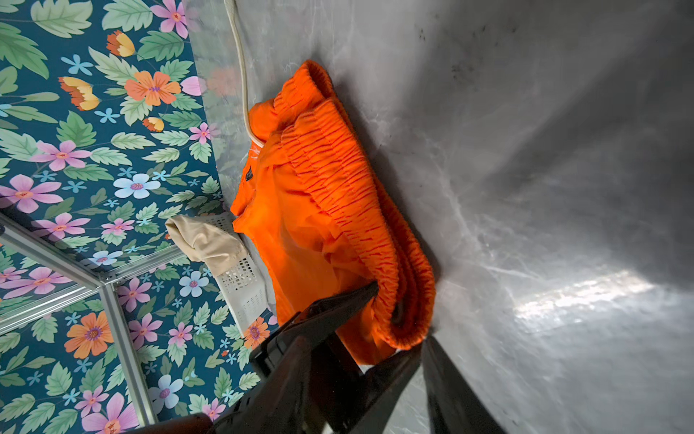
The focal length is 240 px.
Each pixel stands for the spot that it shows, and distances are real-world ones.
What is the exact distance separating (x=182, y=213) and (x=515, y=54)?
0.935 metres

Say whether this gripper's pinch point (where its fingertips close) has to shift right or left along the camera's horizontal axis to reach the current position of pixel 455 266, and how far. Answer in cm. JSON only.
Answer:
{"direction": "right", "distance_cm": 5.5}

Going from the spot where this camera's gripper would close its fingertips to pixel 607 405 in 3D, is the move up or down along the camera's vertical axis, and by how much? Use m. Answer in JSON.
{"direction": "down", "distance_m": 0.029}

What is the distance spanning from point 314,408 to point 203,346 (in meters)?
0.869

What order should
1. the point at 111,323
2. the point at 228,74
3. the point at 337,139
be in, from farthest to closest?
the point at 111,323 → the point at 228,74 → the point at 337,139

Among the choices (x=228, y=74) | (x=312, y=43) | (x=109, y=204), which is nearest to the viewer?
(x=312, y=43)

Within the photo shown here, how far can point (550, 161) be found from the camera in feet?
0.292

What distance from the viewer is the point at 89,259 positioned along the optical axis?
0.689m

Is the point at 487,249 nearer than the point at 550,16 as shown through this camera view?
No

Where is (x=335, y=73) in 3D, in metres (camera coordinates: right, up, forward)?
(-0.018, 0.085, 0.160)

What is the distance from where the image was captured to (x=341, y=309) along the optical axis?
0.537ft

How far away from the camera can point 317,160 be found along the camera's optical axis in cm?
15.2

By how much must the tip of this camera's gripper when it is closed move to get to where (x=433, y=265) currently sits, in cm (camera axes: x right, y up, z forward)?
(4.6, 1.7, 6.1)

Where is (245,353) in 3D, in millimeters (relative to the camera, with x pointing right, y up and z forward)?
(-401, -462, 829)

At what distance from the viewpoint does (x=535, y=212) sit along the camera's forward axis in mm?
99

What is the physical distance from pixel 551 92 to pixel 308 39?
0.504 feet

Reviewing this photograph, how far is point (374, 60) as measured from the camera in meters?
0.133

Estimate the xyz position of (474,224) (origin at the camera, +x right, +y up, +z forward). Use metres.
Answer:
(0.056, -0.007, 0.122)

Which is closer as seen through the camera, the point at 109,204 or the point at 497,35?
the point at 497,35

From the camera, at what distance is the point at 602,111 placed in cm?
7.4

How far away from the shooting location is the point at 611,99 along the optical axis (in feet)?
0.236

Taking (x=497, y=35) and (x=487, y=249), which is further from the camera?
(x=487, y=249)

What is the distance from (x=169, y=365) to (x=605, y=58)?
3.525 ft

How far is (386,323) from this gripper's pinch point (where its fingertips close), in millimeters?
61

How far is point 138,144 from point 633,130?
0.744 metres

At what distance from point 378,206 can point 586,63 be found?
4.01 inches

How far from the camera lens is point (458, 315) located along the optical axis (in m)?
0.154
